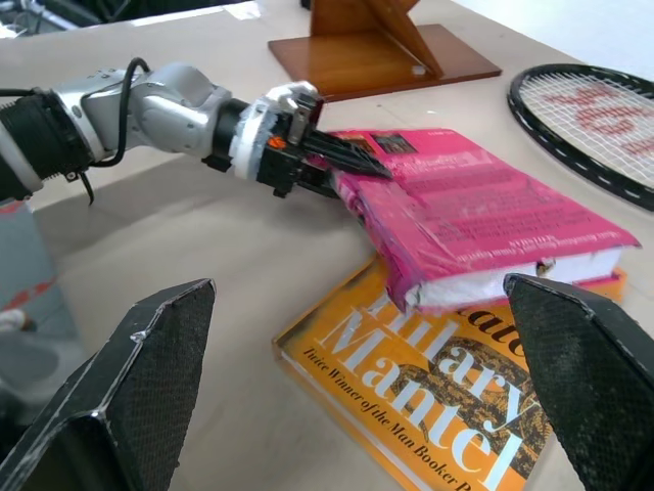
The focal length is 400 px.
<question>How far does the point at <466, 278> lie from the point of view of this shot (cm)?</question>
<answer>23.7 cm</answer>
<question>depth of the book @ <480, 210>
Measure in cm.</question>
<answer>29.5 cm</answer>
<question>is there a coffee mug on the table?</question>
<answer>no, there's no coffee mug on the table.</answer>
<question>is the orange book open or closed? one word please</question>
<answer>closed</answer>
<question>Which sits in front relative to the camera, the point at <398, 244> or the point at <506, 158>?</question>
<answer>the point at <398, 244></answer>
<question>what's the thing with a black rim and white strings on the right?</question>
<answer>a racket</answer>
